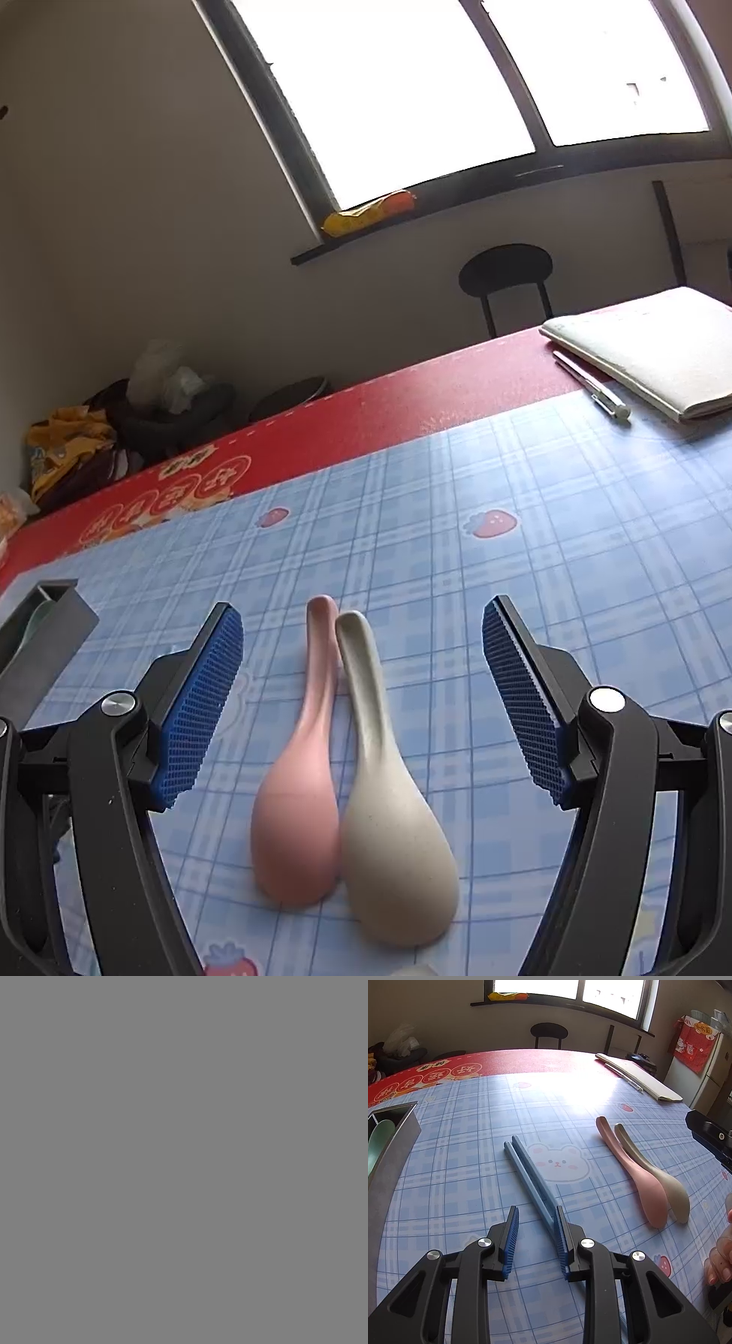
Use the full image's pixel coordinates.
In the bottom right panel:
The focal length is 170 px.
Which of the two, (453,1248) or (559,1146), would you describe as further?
(559,1146)

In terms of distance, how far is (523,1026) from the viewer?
880 millimetres

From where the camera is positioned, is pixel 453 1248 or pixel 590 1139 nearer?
pixel 453 1248

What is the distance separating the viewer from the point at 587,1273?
6.3 cm

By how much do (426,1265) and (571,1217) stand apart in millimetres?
113

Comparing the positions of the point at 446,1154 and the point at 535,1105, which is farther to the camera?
the point at 535,1105

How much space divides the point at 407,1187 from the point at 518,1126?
142mm

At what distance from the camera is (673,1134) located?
0.253 meters

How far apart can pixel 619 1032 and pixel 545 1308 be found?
64.63 inches

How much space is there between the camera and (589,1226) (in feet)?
0.438

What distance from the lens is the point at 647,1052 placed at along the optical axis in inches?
48.73

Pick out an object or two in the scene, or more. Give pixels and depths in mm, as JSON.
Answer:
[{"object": "metal tray", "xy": [390, 1159], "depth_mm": 113}]

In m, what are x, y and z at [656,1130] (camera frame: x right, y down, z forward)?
(0.179, -0.053, 0.246)

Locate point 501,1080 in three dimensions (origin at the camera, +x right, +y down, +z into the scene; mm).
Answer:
(-85, -149, 278)

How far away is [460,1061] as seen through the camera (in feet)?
1.125

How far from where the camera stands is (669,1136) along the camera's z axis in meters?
0.245

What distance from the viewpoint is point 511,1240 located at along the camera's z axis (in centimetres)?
8.3

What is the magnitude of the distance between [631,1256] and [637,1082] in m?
0.426
